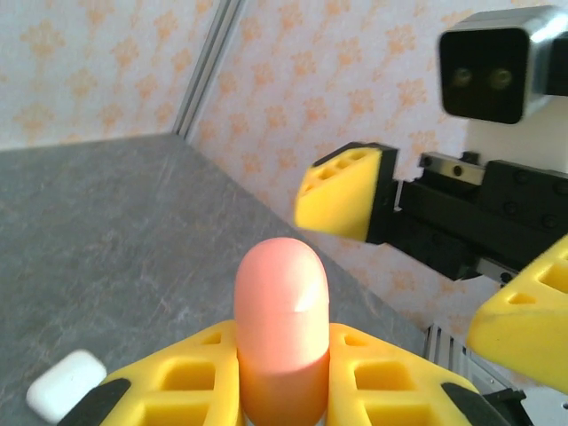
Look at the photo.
spatial distance the case at x=281, y=320 to the surface at x=118, y=108 = 29 in
less depth (the surface at x=190, y=236 vs the case at x=281, y=320) = the case at x=281, y=320
the surface at x=279, y=116 depth value = 30 in
measured depth of the surface at x=226, y=137 = 33 in
sensor-to-surface at x=107, y=374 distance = 14 in
